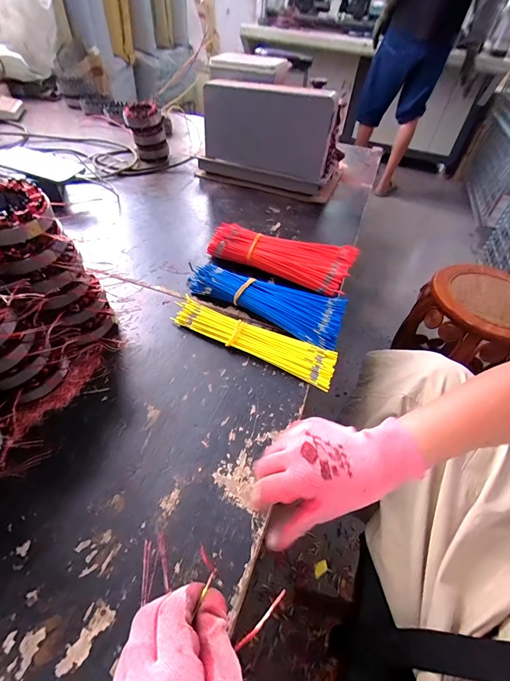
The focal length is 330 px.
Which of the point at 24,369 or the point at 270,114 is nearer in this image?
the point at 24,369

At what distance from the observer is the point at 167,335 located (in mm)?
471

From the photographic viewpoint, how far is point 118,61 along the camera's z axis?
1.66 m

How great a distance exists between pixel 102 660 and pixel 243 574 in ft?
0.38

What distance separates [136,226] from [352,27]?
2426mm

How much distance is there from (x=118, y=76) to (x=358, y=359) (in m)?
1.85

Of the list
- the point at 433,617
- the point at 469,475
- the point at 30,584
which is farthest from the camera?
the point at 469,475

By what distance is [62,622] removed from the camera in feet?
0.85

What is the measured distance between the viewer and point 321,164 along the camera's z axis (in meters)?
0.79

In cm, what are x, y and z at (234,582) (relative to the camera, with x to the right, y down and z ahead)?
(-1.7, 20.6, 27.8)

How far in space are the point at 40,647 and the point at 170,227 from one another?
622mm

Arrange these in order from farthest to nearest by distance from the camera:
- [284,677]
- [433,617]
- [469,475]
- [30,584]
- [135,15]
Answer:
[135,15], [284,677], [469,475], [433,617], [30,584]

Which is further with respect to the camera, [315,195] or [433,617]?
[315,195]

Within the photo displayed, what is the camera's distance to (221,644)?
8.22 inches

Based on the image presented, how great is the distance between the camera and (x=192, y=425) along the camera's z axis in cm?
37.9

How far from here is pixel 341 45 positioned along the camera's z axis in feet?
6.69

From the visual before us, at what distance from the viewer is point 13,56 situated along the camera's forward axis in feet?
3.60

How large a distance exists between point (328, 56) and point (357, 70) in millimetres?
241

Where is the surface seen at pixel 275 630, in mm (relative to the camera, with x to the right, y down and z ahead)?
(43, 609, 685)

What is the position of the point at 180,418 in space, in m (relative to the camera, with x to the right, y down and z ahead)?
(-0.087, 0.092, 0.384)

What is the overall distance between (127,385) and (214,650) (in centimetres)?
28.2

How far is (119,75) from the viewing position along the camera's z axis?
1679mm

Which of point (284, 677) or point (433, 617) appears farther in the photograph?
point (284, 677)
